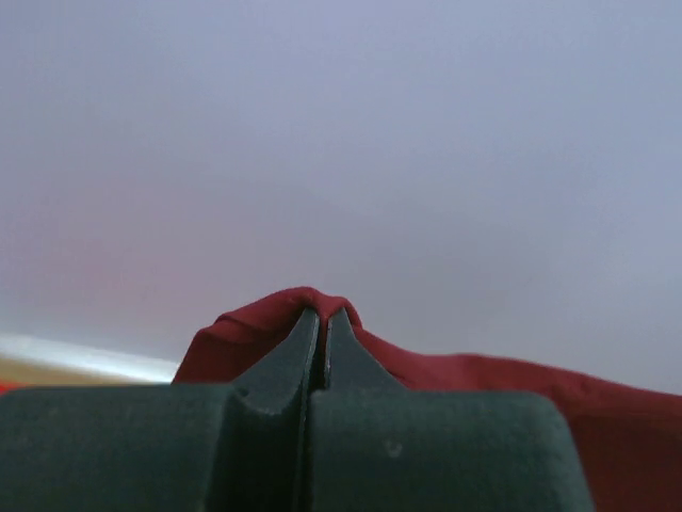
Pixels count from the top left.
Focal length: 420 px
i need the depth for pixel <149, 113>
In cm, please. Just the number. -> 35.8
What is the distance between the camera and pixel <595, 157>, in cm? Just the number. -> 40.7
Find the depth of pixel <55, 26>. In cm, please. Just the number. -> 30.9
How far away from the viewer does pixel <343, 325> sit, in cm? Just the number. -> 12.0
What depth does the camera see pixel <212, 40> at, in cm? Just the number. -> 32.1
Who's farther from the camera here, pixel <261, 126> or pixel <361, 309>? -> pixel <361, 309>
